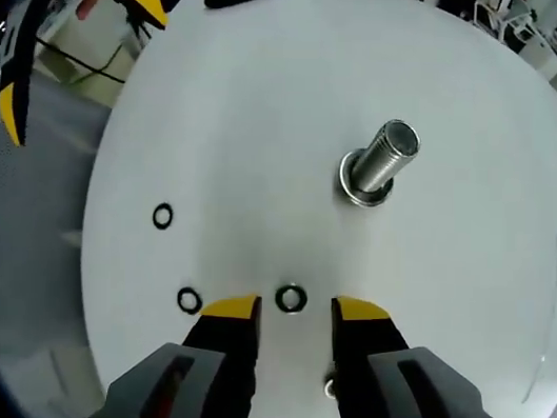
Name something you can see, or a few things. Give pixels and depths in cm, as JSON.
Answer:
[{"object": "bolt", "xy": [380, 165], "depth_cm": 9.1}]

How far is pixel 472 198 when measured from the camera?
133 mm

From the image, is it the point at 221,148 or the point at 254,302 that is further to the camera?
the point at 221,148

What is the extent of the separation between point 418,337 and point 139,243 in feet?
0.689

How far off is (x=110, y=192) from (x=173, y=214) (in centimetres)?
7.3

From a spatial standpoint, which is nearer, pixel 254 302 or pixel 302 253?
pixel 254 302

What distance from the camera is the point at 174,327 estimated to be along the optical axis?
0.126 meters

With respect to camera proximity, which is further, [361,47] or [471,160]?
[361,47]

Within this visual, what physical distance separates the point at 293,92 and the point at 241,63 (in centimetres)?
6.1

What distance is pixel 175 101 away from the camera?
0.164 m

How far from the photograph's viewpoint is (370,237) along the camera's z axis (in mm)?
133

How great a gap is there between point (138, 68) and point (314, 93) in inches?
8.06

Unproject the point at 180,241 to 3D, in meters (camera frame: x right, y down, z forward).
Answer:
(-0.065, 0.022, 0.138)

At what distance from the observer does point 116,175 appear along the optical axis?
15.3 cm

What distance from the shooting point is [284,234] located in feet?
0.446

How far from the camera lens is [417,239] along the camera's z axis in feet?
0.426

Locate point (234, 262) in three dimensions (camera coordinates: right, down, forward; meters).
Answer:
(-0.027, 0.033, 0.134)

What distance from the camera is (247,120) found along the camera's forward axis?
155 mm
